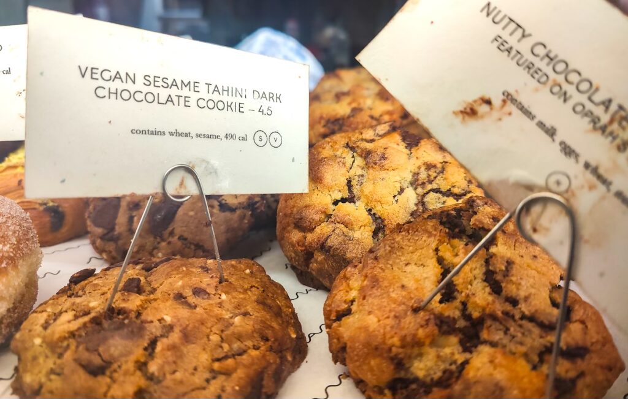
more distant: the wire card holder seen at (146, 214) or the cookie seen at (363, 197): The cookie
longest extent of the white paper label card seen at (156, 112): 3 inches
